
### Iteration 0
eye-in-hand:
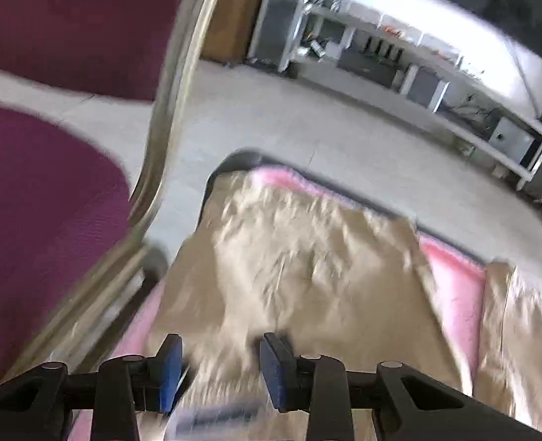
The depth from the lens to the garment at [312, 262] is 0.32 metres.

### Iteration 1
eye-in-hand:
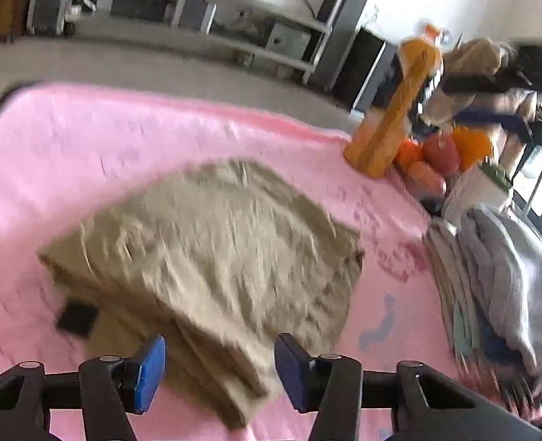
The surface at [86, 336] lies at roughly 0.22 metres from the camera.
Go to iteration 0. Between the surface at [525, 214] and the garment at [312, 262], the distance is 2.09 metres.
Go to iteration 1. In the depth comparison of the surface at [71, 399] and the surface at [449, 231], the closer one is the surface at [71, 399].
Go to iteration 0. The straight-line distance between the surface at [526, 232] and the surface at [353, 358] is 1.91 metres.
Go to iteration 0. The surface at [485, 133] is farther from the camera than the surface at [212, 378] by 1.74 metres.
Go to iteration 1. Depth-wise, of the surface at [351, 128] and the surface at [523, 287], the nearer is the surface at [523, 287].
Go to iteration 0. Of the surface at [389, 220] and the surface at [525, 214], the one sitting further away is the surface at [525, 214].
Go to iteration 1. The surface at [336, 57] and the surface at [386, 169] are 2.01 metres apart.
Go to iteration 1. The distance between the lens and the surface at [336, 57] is 2.36 metres.
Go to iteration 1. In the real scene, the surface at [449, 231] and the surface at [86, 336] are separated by 0.47 metres, point to point.
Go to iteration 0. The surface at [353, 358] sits 0.26 metres from the camera.
